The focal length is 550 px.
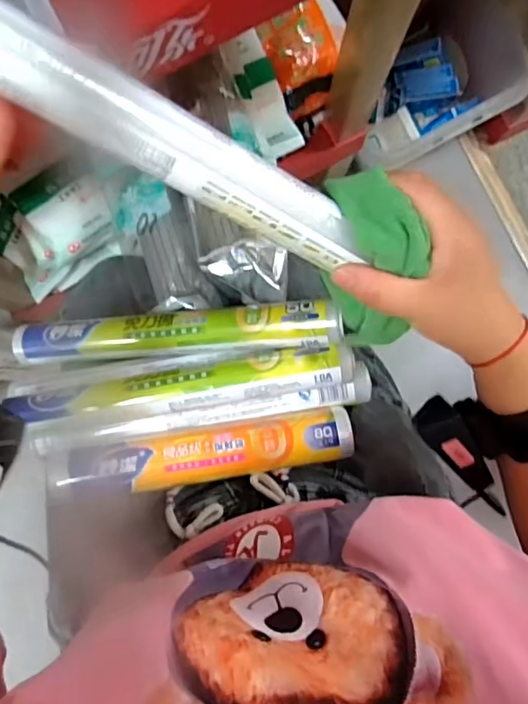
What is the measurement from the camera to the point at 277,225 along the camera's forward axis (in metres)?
0.31

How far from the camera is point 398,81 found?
101.0 cm

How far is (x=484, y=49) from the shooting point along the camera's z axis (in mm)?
935

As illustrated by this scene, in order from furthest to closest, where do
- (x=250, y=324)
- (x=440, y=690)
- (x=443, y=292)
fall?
(x=250, y=324), (x=443, y=292), (x=440, y=690)

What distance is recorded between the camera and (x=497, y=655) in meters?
0.21

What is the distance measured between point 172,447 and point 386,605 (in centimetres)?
24.9

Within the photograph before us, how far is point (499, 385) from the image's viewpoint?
1.149 ft

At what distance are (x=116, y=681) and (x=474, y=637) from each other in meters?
0.15

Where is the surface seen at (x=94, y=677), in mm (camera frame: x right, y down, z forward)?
(-71, 137, 230)

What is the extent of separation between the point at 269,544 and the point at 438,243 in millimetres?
208

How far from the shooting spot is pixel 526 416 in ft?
1.15

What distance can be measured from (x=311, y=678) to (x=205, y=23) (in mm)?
396

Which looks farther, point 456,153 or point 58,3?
point 456,153

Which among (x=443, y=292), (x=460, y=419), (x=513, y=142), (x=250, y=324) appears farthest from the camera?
(x=513, y=142)

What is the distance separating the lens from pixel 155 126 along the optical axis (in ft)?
0.87

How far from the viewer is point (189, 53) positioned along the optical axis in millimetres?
392

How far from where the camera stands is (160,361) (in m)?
0.49

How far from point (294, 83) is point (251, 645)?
63.9cm

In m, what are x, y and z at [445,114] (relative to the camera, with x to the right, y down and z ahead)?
(0.332, -0.434, 0.998)

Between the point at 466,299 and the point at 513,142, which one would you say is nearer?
the point at 466,299

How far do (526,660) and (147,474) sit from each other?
30.5 centimetres

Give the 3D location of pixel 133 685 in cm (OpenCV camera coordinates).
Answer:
(-5.4, 13.8, 22.6)
